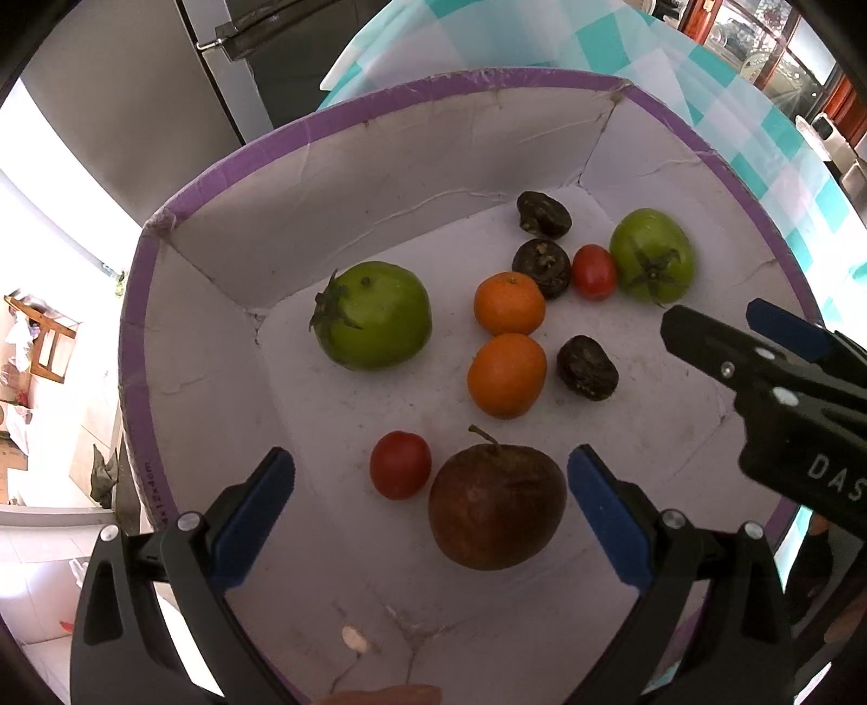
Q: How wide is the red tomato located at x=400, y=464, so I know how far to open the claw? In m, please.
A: 0.032m
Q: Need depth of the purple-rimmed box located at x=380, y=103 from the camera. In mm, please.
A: 123mm
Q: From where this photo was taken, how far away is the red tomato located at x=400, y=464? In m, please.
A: 0.160m
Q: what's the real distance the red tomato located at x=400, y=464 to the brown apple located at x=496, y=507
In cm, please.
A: 5.5cm
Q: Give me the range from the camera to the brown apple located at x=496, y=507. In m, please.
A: 0.125m
